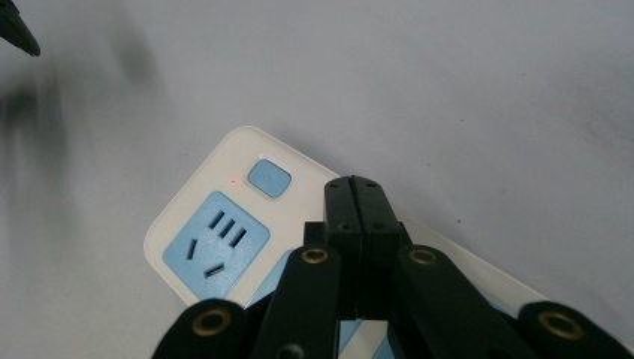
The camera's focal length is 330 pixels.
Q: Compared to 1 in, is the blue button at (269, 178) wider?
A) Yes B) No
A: B
